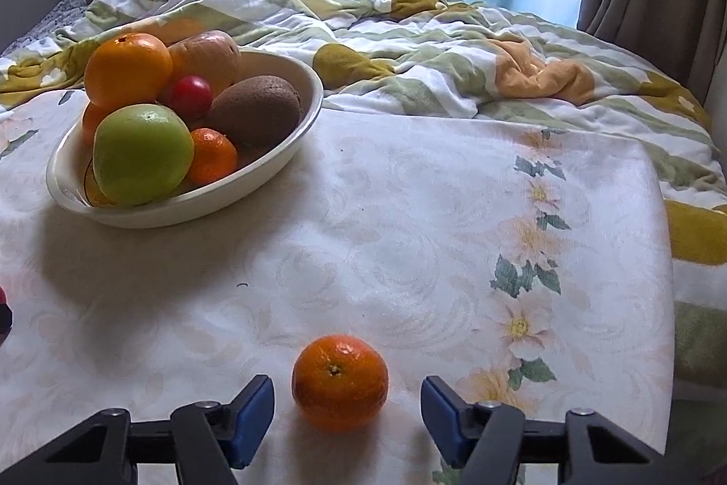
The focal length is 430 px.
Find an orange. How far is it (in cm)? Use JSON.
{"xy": [340, 379], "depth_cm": 14.3}
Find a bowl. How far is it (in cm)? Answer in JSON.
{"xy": [70, 160], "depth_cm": 25.5}
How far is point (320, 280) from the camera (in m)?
0.21
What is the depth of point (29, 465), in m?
0.06
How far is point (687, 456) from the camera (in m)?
0.35
